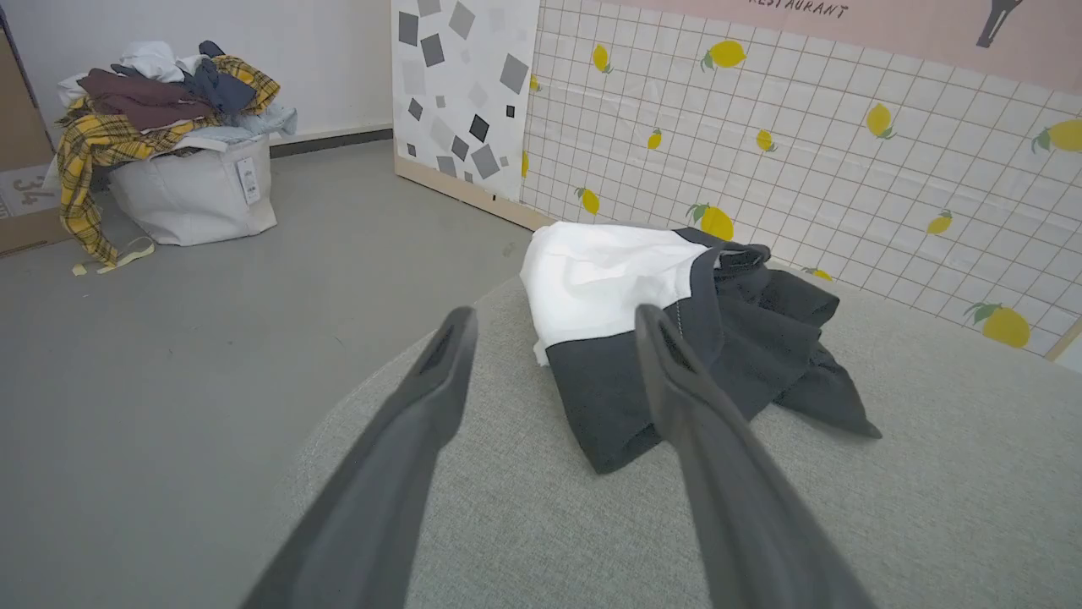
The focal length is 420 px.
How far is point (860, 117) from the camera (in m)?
0.78
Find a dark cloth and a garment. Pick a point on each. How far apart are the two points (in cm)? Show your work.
Dark cloth: pixel (155, 104), depth ~ 85.1 cm
Garment: pixel (103, 142), depth ~ 81.8 cm
Difference across the image ~ 12.4 cm
Depth difference = 85.1 - 81.8 = 3.3 cm
Distance = sqrt(difference across the image**2 + depth difference**2) = sqrt(12.4**2 + 3.3**2) = 12.8 cm
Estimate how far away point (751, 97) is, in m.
0.86
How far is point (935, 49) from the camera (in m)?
0.68
